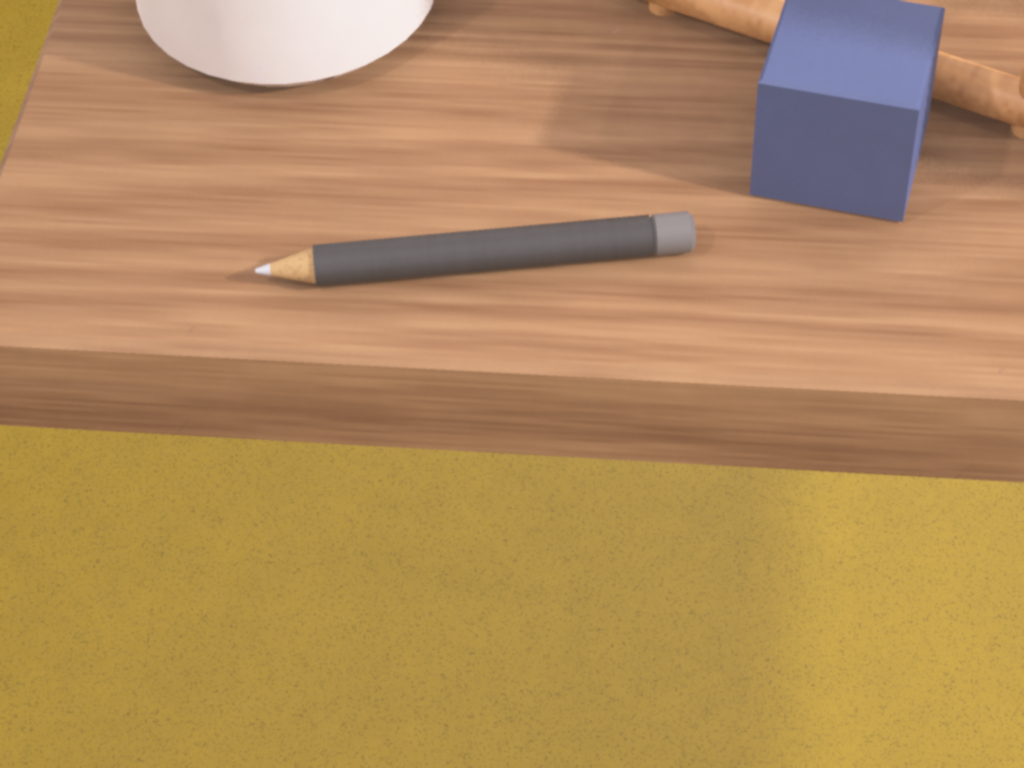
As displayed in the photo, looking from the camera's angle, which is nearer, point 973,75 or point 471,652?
point 973,75

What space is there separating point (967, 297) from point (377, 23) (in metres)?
0.145

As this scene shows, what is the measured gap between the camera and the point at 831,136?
46.1cm

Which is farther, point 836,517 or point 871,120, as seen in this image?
point 836,517

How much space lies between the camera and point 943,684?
54.28 inches

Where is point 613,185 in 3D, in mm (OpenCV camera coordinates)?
(22, -43, 484)

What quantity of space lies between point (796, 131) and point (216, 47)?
0.132 metres

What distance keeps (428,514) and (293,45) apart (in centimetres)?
99.9

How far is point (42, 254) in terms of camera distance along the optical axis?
47.5 centimetres

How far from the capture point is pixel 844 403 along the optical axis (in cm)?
44.9

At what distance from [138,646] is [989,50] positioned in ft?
3.277

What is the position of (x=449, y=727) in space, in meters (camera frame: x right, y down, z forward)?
(-0.039, 0.212, 1.368)

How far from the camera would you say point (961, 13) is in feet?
1.705

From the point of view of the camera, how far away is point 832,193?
0.473 metres

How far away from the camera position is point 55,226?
481 mm

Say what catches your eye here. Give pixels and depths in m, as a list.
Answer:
- block (845, 104): 0.454 m

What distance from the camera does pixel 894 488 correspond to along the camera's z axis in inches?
58.33
